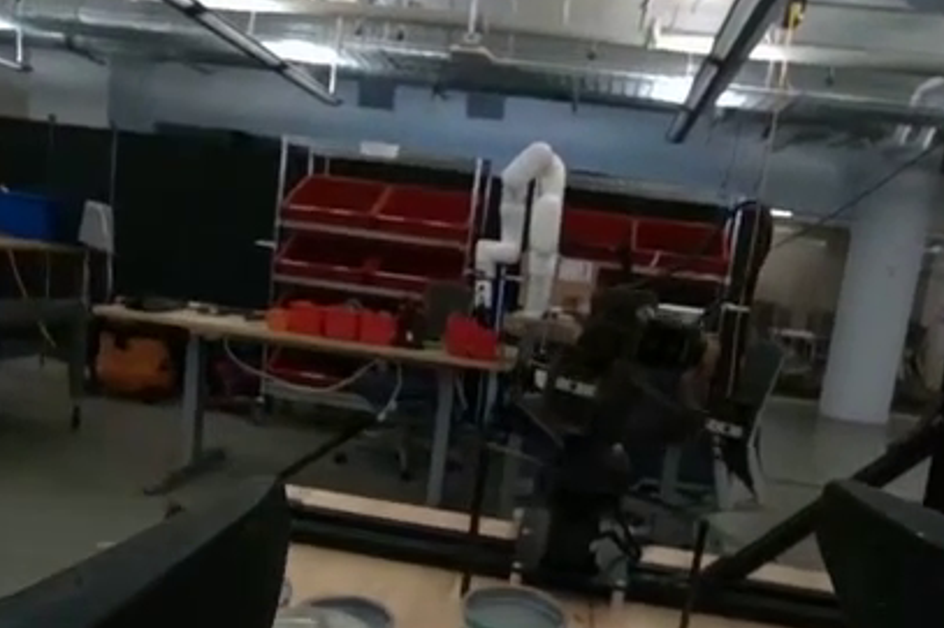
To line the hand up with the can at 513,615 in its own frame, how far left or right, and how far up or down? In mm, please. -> 4 to the left and 230 down
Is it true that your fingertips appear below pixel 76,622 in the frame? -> no
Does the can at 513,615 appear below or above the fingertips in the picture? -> below
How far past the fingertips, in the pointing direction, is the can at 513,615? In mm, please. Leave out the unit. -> 287
